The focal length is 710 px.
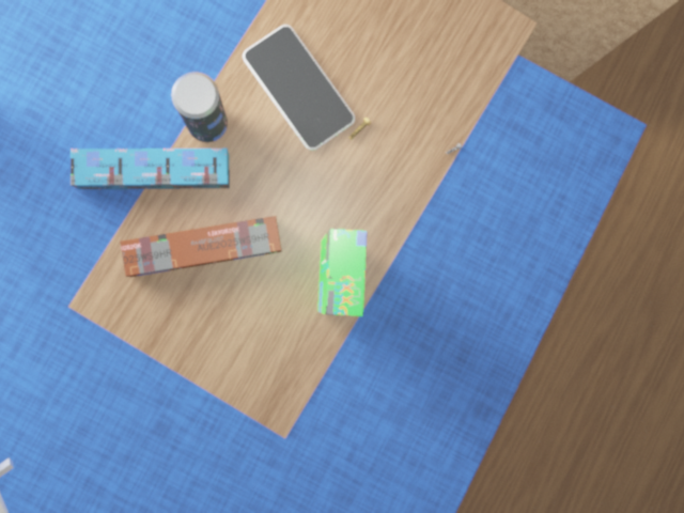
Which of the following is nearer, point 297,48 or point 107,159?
point 107,159

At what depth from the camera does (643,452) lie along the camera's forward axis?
1.699m

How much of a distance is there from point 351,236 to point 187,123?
0.806ft

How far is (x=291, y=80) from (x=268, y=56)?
0.044 metres

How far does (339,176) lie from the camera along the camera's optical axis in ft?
3.086

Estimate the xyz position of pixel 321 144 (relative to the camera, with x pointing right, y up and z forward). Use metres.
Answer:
(-0.027, 0.146, 0.933)

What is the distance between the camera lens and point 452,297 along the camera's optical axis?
3.101 feet

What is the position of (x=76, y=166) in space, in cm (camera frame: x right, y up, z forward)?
(-32.8, 11.2, 87.5)

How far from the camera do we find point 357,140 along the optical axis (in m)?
0.945

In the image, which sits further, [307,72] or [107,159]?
[307,72]

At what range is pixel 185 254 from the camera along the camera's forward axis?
2.895 ft

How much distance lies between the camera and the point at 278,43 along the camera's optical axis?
3.069 ft

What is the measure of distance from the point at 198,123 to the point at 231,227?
13.8 cm

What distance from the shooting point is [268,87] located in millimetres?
931

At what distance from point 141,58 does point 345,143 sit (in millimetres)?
289

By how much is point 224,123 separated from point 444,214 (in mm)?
310

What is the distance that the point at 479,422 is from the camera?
93.9 centimetres

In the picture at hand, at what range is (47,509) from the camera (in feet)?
2.910

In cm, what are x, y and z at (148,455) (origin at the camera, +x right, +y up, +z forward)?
(-24.6, -25.3, 90.1)

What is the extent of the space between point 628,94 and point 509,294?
3.370 ft
